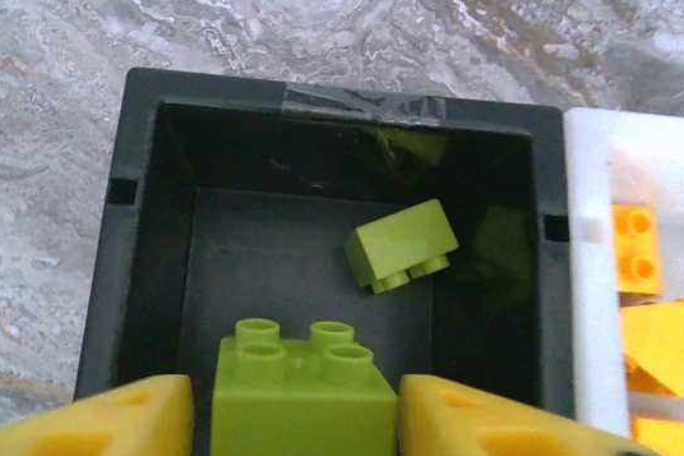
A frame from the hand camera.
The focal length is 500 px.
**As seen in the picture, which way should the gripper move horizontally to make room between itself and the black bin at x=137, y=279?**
Right

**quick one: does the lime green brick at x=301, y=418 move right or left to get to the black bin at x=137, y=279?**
Left

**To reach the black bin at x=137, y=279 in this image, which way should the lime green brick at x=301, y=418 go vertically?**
Up

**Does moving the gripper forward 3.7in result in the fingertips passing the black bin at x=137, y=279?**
Yes

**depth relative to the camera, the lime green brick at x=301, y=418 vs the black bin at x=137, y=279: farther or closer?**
Closer

